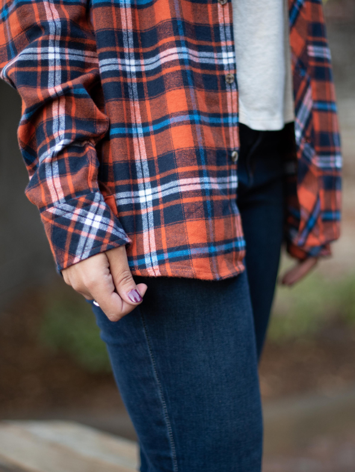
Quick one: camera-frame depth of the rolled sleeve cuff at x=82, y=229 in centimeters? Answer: 72.0 cm
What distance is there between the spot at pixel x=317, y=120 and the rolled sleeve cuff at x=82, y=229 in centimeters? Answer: 55.1 cm
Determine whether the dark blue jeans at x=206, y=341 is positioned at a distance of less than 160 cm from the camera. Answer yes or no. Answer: yes
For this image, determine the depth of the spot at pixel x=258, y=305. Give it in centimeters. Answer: 100.3 cm
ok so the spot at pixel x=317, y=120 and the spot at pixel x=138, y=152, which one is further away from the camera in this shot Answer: the spot at pixel x=317, y=120
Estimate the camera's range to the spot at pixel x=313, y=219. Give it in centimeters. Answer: 106.9 cm
